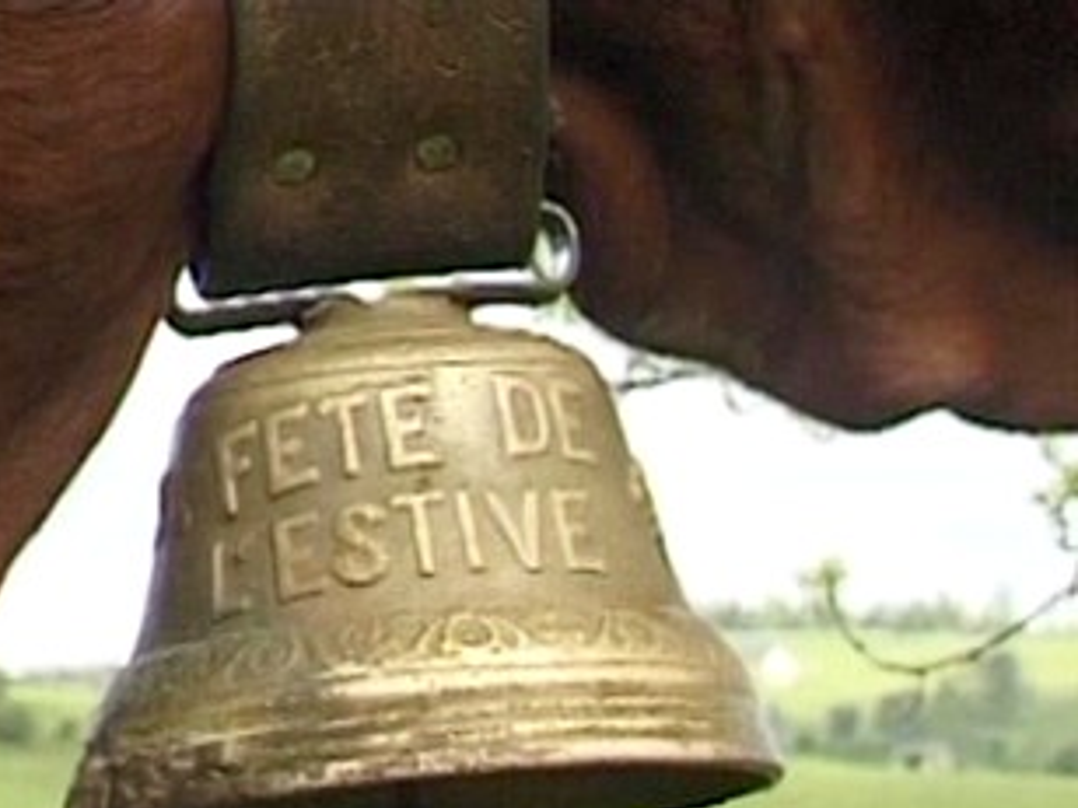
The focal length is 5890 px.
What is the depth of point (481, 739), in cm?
129.1
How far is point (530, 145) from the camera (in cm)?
127.3
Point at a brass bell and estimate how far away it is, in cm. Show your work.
Position in the image: (411, 617)
Opposite edges: (110, 694), (663, 554)
Size in the image = √((663 - 110)² + (694 - 554)²) = 570 px
Actual size ≈ 12.8 cm
Distance = focal length · actual size / size in the image = 5890 · 12.8 / 570 = 132.3 cm
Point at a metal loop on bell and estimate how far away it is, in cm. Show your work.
Position in the image: (460, 285)
Opposite edges: (169, 320), (579, 260)
Size in the image = √((579 - 169)² + (320 - 260)²) = 414 px
Actual size ≈ 9.3 cm
Distance = focal length · actual size / size in the image = 5890 · 9.3 / 414 = 132.3 cm
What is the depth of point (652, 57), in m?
1.31
